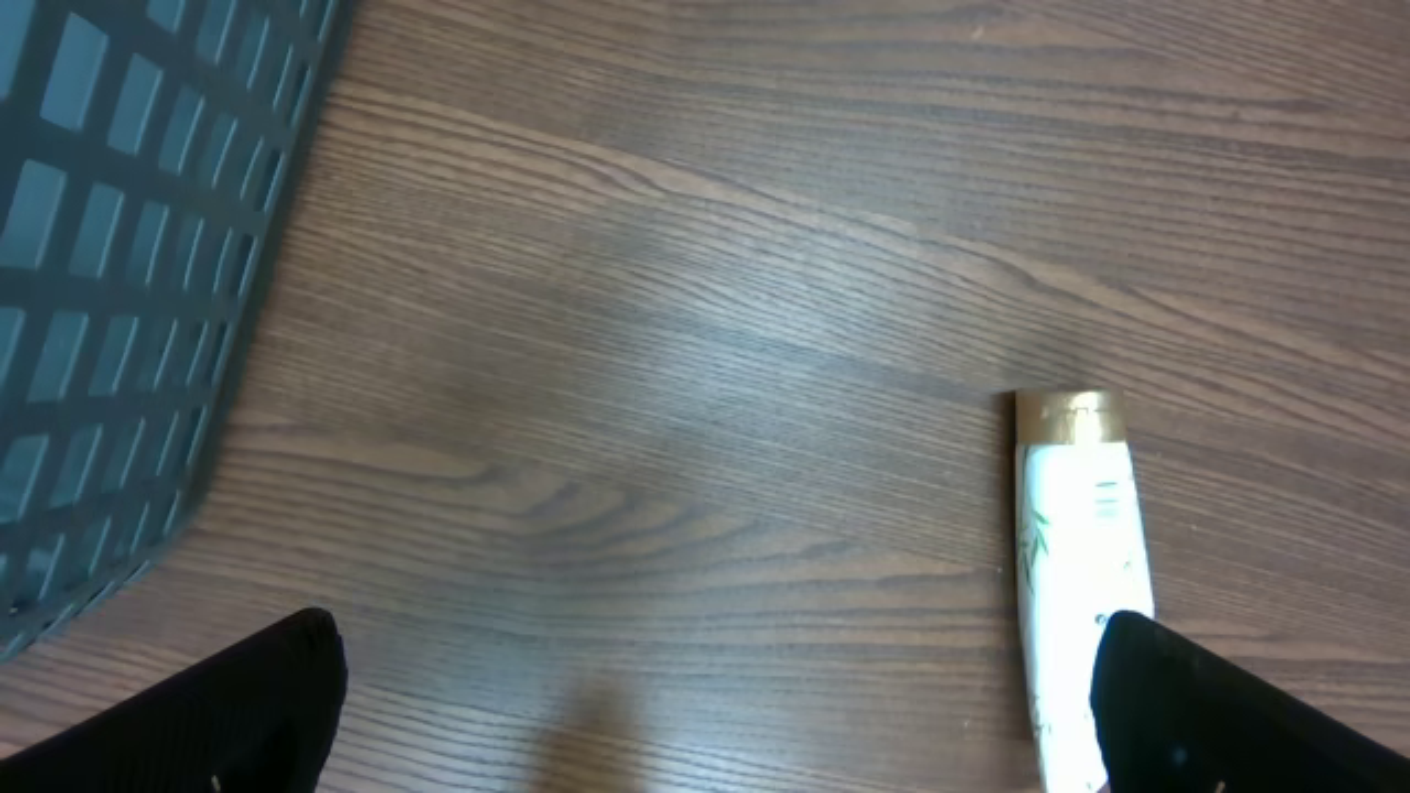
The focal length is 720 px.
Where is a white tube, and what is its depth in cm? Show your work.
Location: (1085, 569)
Edges: (1018, 594), (1150, 588)
Apparent size = √((1150 - 1018)² + (594 - 588)²) = 132 px
Physical size ≈ 6.1 cm
Distance = focal length × physical size / apparent size = 720 × 6.1 / 132 = 33.3 cm
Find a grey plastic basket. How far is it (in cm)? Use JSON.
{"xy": [164, 91], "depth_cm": 20.2}
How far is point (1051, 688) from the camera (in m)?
0.336
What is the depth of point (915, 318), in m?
0.360
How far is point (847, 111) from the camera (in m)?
0.352
